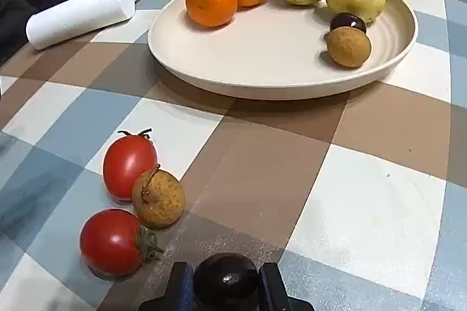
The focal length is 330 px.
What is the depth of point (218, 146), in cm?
18.9
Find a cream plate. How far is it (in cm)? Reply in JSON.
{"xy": [269, 54], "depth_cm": 22.7}
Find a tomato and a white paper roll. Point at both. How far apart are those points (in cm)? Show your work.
Tomato: pixel (131, 154), depth: about 16.6 cm
White paper roll: pixel (107, 6), depth: about 29.0 cm
Gap in the image plane: about 19.0 cm
Depth gap = 29.0 - 16.6 = 12.4 cm
Total distance = sqrt(gap in the image plane^2 + depth gap^2) = sqrt(19.0^2 + 12.4^2) = 22.7 cm
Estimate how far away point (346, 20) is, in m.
0.201
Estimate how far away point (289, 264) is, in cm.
14.4
